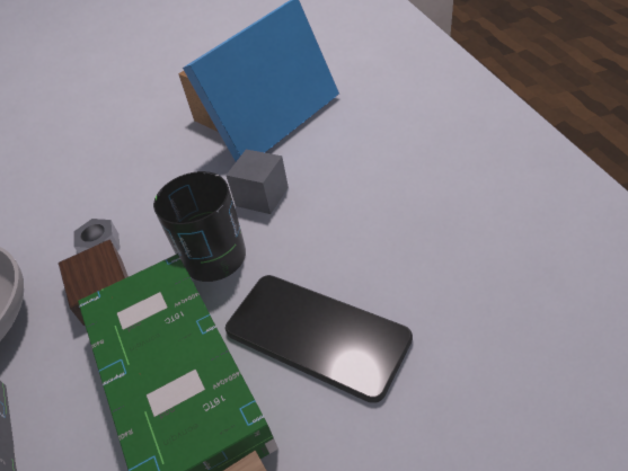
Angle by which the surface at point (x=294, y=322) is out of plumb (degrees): 90
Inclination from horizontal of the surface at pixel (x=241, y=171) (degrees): 1
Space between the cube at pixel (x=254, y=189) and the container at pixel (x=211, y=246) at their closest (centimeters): 3.5
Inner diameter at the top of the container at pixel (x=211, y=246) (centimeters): 6.2
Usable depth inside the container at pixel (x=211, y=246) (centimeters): 7.4
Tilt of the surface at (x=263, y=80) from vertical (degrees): 25
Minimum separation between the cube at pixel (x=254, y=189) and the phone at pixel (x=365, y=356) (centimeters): 8.4
